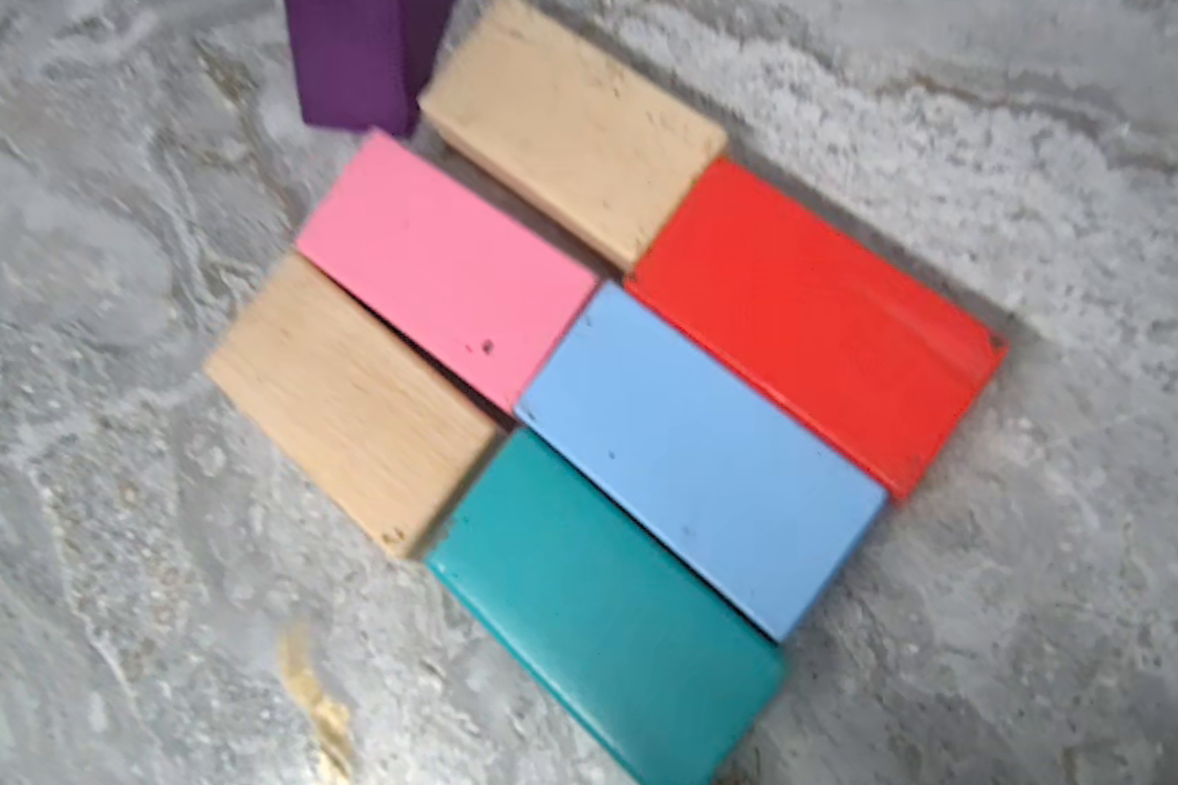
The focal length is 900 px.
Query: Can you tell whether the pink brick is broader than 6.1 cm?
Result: Nope
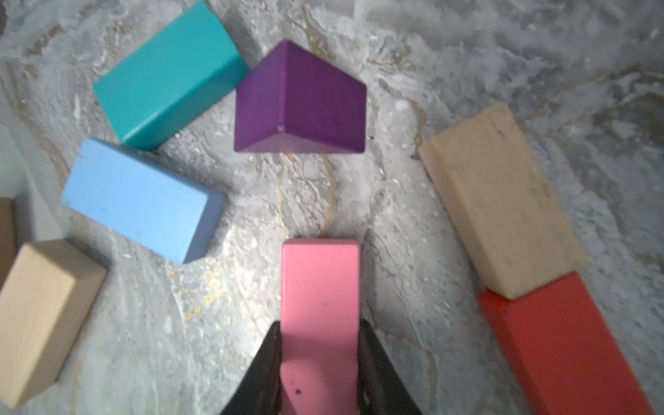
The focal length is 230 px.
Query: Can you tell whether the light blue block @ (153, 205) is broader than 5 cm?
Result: Nope
